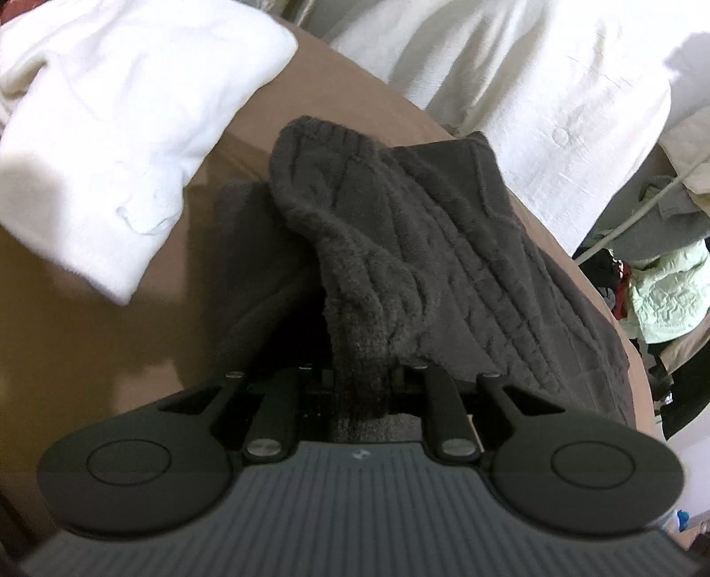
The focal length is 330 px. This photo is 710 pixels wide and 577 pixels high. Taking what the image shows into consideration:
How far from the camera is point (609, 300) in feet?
3.156

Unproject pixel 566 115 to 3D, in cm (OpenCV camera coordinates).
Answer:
(51.3, -40.6, 61.8)

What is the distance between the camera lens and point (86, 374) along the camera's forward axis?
120 mm

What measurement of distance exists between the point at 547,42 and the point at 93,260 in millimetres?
869

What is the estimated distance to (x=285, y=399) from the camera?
0.083 metres

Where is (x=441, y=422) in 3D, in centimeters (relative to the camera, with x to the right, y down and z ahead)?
(1.9, 3.4, 7.0)

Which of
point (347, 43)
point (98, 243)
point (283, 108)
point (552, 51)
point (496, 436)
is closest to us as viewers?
point (496, 436)

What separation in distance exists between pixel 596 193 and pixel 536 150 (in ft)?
0.750

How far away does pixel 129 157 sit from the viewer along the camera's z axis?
0.473 feet

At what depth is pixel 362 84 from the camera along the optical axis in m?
0.492

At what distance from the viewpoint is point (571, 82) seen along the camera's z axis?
1.851 feet

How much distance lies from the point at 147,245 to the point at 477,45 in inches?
30.78

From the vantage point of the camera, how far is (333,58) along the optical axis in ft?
1.661

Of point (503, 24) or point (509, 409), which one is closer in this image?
point (509, 409)

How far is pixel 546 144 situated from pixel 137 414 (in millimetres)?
883

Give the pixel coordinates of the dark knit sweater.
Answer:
(400, 249)

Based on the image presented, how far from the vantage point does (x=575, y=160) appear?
2.221 feet

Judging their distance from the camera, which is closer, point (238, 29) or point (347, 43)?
point (238, 29)
